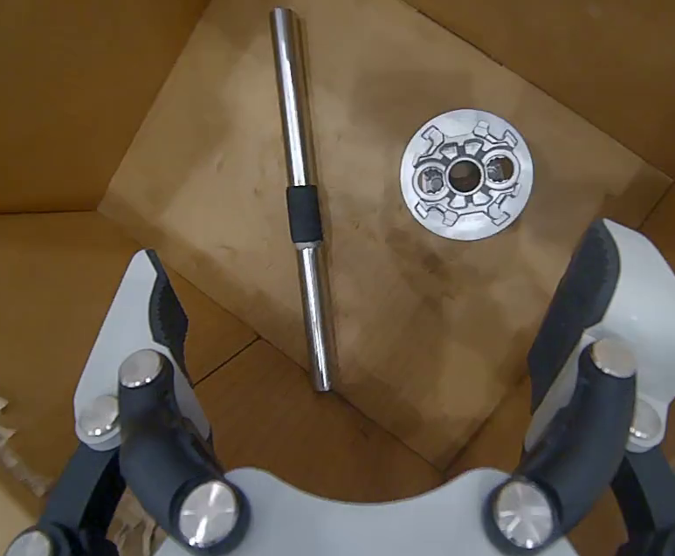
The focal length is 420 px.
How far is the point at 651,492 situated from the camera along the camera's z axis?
70mm

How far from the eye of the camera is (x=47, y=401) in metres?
0.18

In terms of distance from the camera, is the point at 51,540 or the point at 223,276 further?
the point at 223,276

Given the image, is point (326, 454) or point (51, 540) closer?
point (51, 540)

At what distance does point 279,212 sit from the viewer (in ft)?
0.88

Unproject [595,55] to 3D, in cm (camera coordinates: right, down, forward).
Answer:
(10.2, -8.6, 14.7)

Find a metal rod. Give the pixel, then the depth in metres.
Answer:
[300, 202], 0.246 metres

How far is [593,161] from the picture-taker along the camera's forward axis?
0.21m

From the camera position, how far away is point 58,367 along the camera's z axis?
0.19 m

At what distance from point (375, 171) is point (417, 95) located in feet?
0.17

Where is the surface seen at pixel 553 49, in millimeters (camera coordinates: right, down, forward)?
(94, -98, 165)

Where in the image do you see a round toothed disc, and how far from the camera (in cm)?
(465, 175), 23.2 cm

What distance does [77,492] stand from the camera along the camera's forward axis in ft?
0.27

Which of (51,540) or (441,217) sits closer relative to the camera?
(51,540)

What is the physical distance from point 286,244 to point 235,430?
0.10 m

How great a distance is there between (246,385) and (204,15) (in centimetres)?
22.7

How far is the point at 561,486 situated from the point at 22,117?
26.6 cm

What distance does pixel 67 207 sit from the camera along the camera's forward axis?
0.28m

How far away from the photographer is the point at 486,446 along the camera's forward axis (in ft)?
0.80
